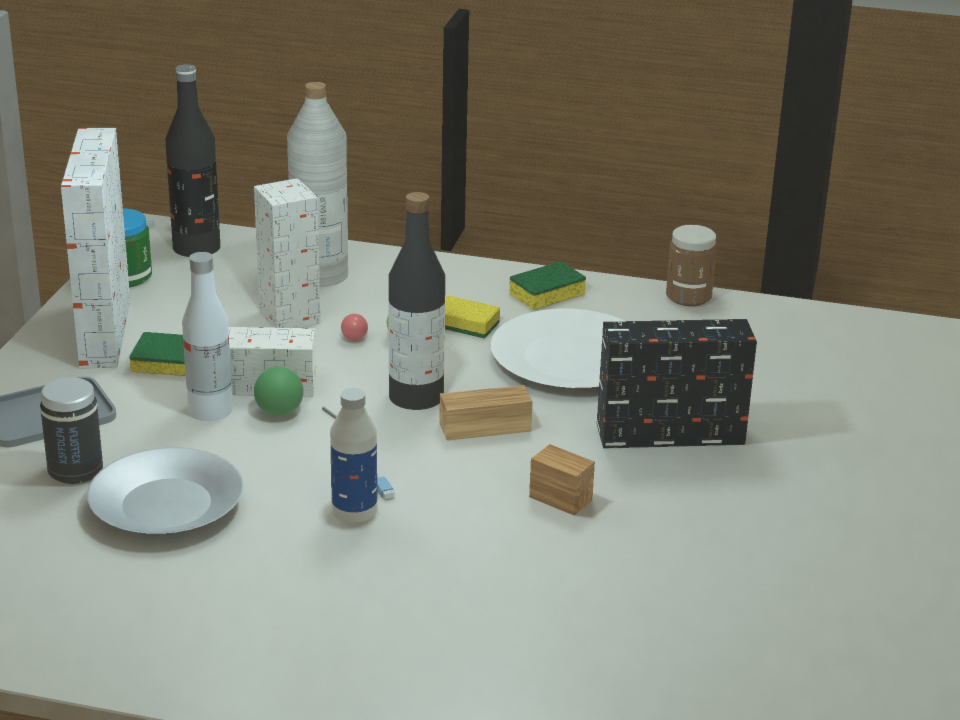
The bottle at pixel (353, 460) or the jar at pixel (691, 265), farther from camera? the jar
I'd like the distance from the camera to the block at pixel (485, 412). 2.37 m
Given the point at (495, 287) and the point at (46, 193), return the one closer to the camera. the point at (495, 287)
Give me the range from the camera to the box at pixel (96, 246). 2.43 m
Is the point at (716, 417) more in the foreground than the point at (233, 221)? yep
